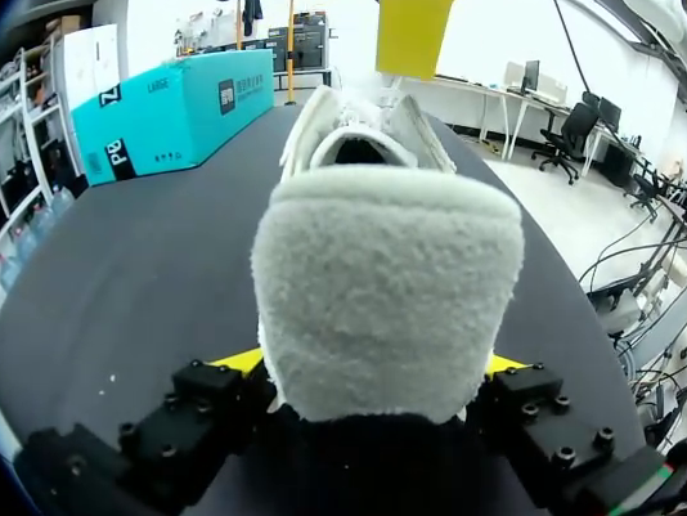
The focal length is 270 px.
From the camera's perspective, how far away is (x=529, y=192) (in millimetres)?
1884

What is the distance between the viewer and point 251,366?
8.9 cm

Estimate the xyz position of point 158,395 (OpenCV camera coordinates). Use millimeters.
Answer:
(-105, 77, 111)

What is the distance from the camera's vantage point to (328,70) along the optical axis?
6.910ft

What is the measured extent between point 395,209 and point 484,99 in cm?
356.8

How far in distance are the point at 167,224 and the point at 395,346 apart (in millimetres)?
258

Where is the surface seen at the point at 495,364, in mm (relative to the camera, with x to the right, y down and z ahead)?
(55, 40, 82)

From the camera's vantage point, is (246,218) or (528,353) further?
(246,218)

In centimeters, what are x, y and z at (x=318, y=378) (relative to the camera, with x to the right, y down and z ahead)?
(-0.7, 2.9, 6.1)

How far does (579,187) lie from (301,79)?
338.7 centimetres

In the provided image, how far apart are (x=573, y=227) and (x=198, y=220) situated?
231.5 centimetres

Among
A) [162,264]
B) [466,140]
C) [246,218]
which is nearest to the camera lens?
[162,264]

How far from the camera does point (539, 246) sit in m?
0.203

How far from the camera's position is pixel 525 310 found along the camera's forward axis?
0.498 feet

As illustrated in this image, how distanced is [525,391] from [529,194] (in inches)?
94.61

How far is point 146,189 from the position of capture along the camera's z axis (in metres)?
0.289

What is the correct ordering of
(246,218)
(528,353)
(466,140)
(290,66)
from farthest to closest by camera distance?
(466,140), (290,66), (246,218), (528,353)

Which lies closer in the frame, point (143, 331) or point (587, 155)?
point (143, 331)

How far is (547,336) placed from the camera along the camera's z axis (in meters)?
0.135

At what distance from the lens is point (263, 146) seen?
36.9 cm

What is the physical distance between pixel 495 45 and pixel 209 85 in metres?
3.452

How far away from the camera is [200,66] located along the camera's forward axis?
258mm

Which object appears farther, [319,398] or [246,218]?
[246,218]
